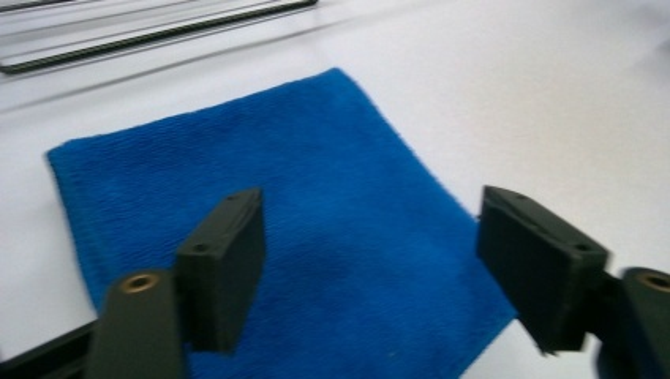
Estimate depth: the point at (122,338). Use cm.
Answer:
5.2 cm
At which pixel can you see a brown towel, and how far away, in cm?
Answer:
Can't see any brown towel
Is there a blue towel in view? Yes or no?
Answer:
Yes
